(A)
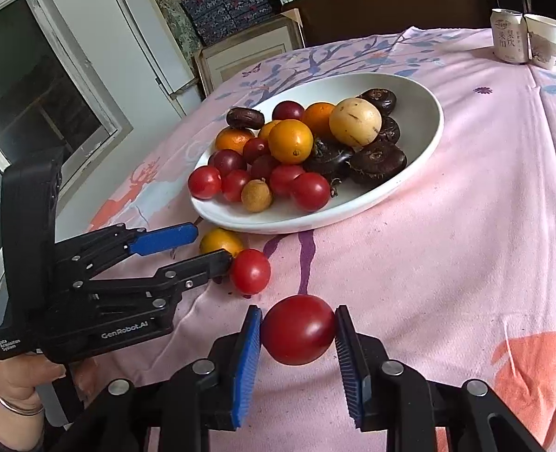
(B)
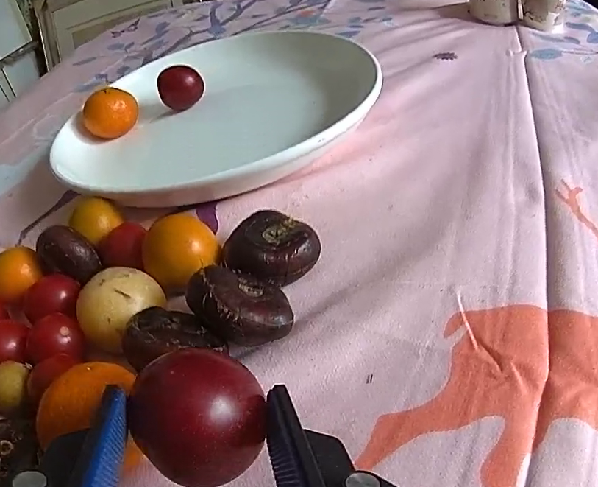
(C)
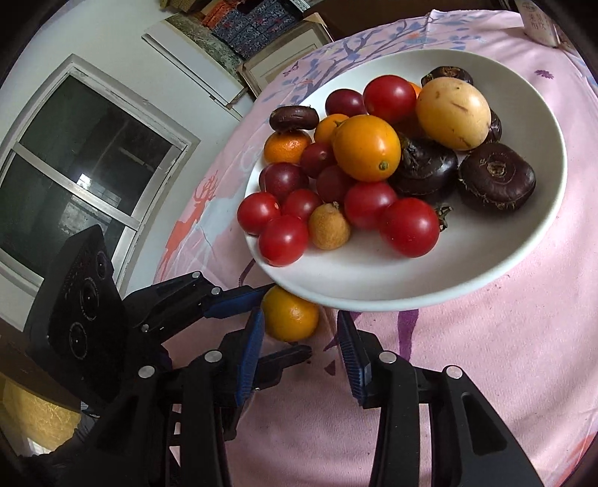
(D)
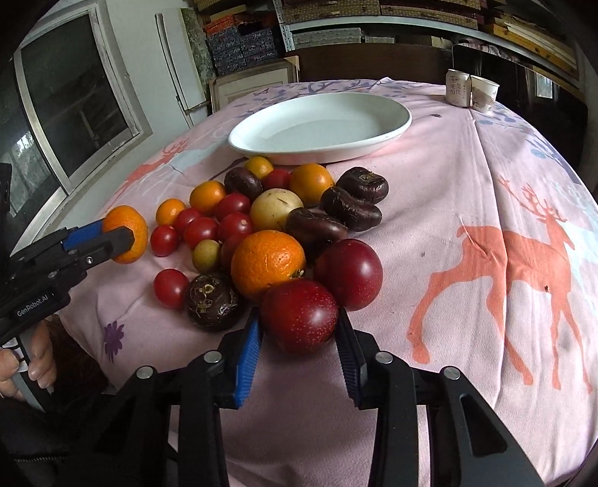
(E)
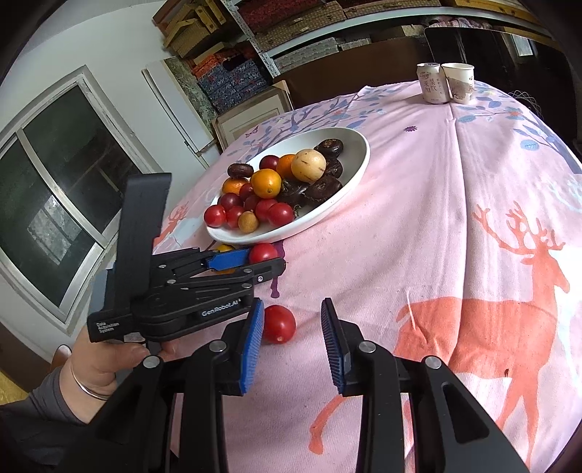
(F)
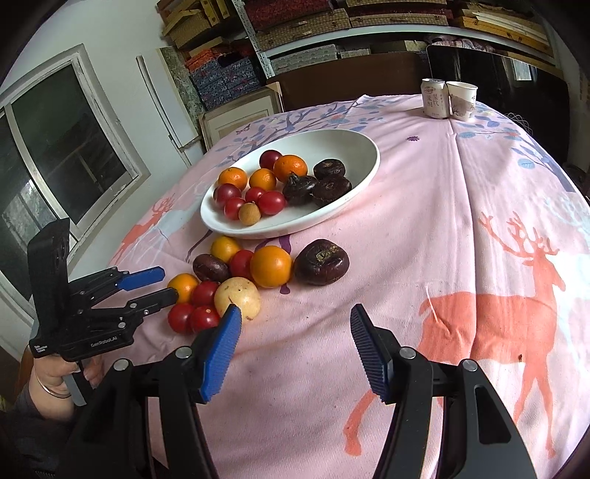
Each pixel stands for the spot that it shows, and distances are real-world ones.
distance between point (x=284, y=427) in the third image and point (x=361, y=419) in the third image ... 54 millimeters
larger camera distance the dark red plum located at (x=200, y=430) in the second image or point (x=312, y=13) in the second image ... point (x=312, y=13) in the second image
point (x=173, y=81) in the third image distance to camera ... 897 millimeters
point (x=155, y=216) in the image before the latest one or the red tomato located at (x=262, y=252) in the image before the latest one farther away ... the red tomato located at (x=262, y=252) in the image before the latest one
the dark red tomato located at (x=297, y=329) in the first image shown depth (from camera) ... 109 millimeters
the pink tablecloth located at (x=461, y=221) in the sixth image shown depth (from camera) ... 184 millimeters
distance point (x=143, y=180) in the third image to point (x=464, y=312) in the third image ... 1442 millimeters
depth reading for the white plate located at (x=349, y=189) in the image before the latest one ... 213 millimeters
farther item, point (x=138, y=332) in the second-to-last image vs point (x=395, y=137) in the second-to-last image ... point (x=395, y=137) in the second-to-last image
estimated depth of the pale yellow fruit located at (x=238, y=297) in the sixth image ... 176 millimeters
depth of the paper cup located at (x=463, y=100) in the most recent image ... 296 millimeters
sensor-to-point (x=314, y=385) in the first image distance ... 139 millimeters
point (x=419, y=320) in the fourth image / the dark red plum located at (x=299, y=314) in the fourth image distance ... 71 millimeters
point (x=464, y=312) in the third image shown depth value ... 91 millimeters
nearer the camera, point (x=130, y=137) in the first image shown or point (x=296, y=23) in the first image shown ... point (x=296, y=23) in the first image shown
